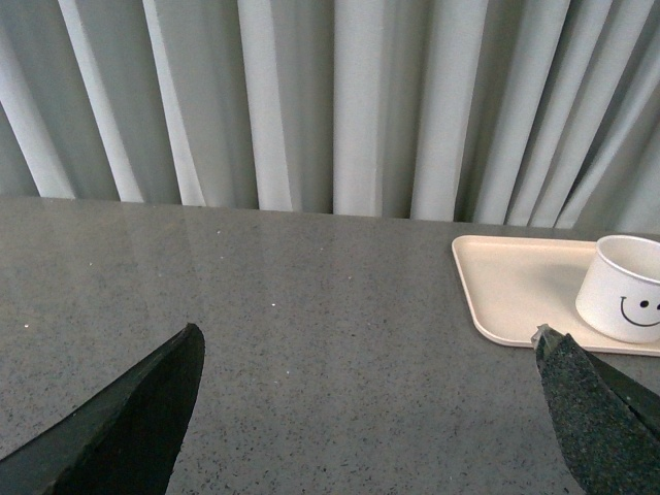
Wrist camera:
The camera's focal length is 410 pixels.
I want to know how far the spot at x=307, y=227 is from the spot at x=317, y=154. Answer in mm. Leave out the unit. 125
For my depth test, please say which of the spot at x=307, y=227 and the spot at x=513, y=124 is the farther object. spot at x=307, y=227
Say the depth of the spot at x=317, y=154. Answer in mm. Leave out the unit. 689
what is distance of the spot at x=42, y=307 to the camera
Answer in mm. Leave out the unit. 487
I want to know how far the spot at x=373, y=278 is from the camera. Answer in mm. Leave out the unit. 542
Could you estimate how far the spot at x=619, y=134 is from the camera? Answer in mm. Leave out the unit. 564
